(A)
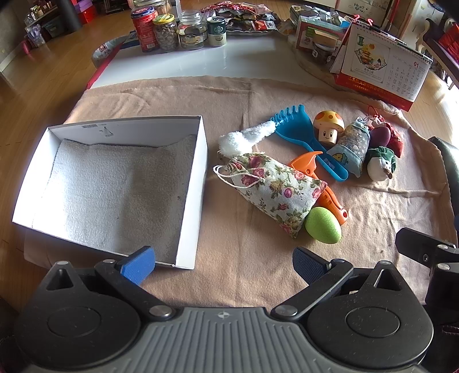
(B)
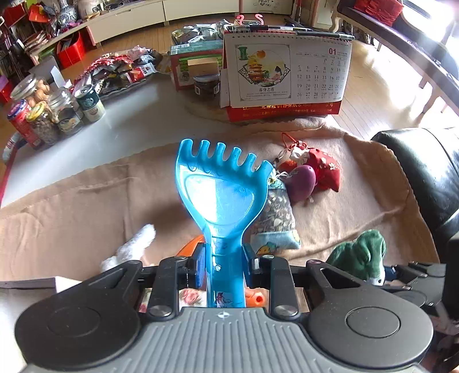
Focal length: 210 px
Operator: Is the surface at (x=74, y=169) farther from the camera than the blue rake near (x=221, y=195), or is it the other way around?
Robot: The surface at (x=74, y=169) is further.
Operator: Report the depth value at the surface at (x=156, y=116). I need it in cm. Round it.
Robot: Maybe 46cm.
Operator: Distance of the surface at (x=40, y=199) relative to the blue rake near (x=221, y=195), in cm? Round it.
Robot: Estimated: 47cm.
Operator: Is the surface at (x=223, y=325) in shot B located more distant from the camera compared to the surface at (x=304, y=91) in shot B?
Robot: nope
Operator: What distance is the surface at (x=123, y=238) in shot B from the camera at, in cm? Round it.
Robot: Somewhere near 33cm.
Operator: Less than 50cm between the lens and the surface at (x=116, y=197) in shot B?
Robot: yep
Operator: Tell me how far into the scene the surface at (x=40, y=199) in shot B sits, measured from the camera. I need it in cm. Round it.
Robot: Roughly 36cm from the viewpoint.
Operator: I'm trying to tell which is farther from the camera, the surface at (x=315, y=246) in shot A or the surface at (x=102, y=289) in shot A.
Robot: I think the surface at (x=315, y=246) in shot A.
